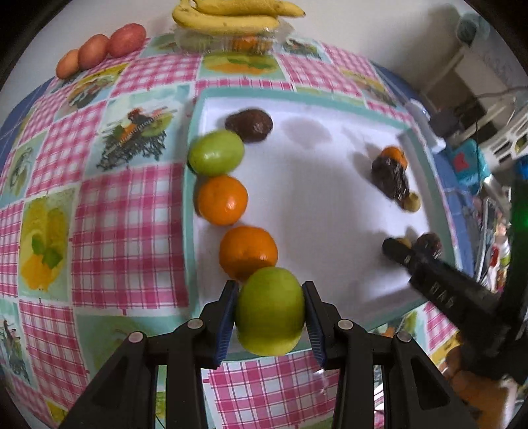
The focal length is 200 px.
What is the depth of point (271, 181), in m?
0.164
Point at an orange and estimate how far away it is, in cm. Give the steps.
Location: (248, 252)
Edges: (219, 263), (272, 237)
Size in pixels = √((272 - 219)² + (263 - 237)²) = 59 px
Actual size ≈ 3.6 cm
Depth = focal length × actual size / size in pixels = 200 × 3.6 / 59 = 12.2 cm
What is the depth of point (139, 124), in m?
0.156
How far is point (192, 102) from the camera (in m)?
0.173
